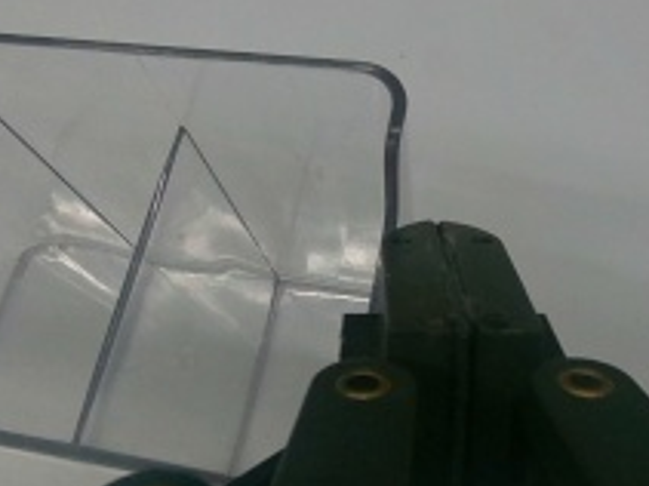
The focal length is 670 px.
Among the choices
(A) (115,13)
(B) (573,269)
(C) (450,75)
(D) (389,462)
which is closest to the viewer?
(D) (389,462)

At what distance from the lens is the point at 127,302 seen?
206 millimetres

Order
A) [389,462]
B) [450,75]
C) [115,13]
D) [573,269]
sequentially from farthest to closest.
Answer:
[115,13]
[450,75]
[573,269]
[389,462]

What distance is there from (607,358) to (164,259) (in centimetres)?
13.2

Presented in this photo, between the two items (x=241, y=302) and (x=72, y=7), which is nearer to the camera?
(x=241, y=302)

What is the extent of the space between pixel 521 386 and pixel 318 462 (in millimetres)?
26

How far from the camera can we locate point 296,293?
19.6 cm

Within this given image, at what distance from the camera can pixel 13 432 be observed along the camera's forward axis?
0.196 metres

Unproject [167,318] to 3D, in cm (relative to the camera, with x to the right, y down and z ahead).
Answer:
(-4.6, 2.2, 20.2)

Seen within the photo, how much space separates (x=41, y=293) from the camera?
8.49 inches

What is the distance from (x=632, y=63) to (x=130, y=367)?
18.2cm

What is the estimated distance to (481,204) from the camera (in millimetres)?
198

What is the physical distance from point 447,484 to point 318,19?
0.194 metres

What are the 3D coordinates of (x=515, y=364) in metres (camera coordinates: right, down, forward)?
(0.022, 0.014, 0.076)

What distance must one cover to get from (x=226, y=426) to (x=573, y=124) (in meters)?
0.137

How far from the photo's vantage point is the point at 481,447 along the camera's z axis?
78 millimetres

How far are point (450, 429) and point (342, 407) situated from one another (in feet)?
0.057

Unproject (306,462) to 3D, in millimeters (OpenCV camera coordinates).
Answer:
(-2, 20, 62)

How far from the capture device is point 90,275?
0.214 m

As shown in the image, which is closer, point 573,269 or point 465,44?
point 573,269

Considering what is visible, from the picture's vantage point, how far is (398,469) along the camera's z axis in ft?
0.198

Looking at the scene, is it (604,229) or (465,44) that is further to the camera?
(465,44)

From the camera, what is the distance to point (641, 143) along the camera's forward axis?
0.197 metres
